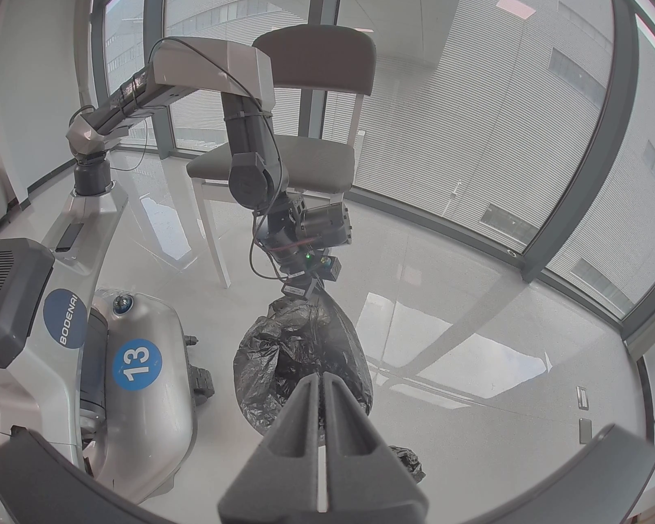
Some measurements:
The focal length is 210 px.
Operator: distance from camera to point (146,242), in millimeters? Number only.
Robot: 769
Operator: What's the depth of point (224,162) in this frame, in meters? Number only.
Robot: 0.398
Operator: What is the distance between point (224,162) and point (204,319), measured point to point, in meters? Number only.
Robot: 0.472
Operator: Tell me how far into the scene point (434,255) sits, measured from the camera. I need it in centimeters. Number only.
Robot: 98.7
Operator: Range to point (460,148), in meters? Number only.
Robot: 0.897
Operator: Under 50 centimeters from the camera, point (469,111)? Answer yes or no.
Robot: no
